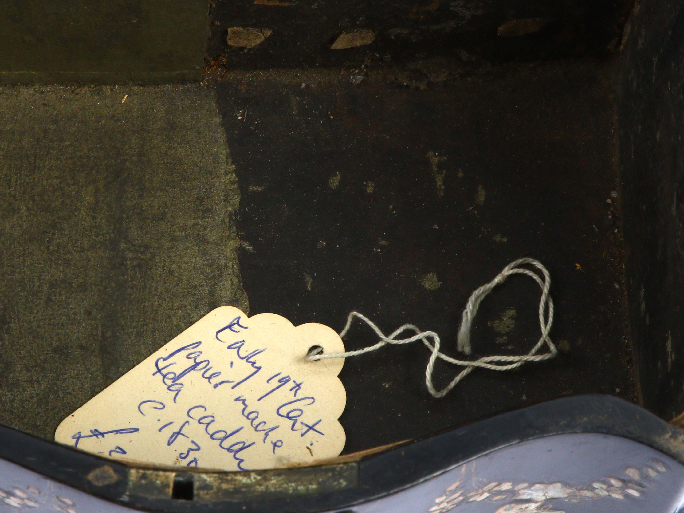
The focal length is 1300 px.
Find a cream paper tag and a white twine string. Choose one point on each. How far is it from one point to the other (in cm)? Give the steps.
Cream paper tag: pixel (221, 399), depth ~ 21.0 cm
White twine string: pixel (466, 333), depth ~ 21.3 cm
Offset in the image plane ~ 4.2 cm
Depth offset = 21.3 - 21.0 = 0.3 cm
Total distance = sqrt(offset in the image plane**2 + depth offset**2) = sqrt(4.2**2 + 0.3**2) = 4.2 cm
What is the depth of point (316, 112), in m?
0.226
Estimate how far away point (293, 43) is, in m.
0.223
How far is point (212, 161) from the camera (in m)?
0.223
